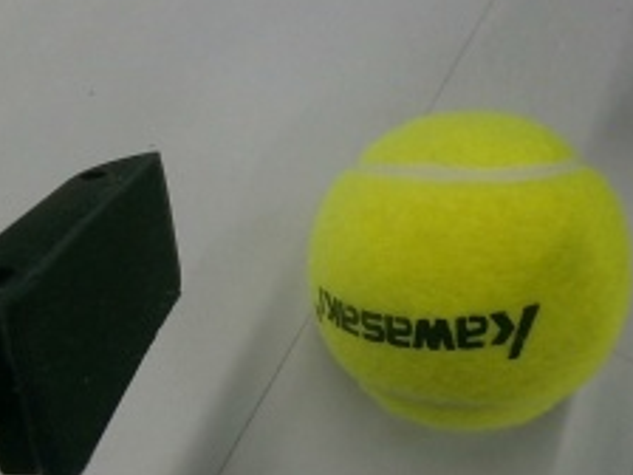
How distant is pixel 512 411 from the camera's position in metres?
0.110

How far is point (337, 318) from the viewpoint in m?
0.115

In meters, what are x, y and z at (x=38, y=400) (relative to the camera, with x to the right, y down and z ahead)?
(-0.029, 0.017, 0.070)

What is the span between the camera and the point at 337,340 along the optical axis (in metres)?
0.119

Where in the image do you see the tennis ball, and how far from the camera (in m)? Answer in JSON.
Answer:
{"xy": [473, 270], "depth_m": 0.098}

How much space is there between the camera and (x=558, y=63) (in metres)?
0.200

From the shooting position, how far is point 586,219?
0.336 ft

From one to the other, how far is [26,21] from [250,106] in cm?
6.6

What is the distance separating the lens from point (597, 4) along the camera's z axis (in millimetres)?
213

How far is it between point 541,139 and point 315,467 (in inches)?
3.51

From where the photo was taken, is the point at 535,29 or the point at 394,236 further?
the point at 535,29

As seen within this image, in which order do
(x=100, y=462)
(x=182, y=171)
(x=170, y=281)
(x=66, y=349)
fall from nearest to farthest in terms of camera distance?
1. (x=66, y=349)
2. (x=170, y=281)
3. (x=100, y=462)
4. (x=182, y=171)

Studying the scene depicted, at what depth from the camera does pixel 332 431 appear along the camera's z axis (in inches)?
5.77

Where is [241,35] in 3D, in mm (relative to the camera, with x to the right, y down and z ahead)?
(-22, -61, 190)

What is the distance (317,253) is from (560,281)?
4.6 cm

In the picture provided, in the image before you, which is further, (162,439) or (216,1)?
(216,1)

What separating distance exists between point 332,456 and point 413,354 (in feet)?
0.170

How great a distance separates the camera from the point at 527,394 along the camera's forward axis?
105 millimetres
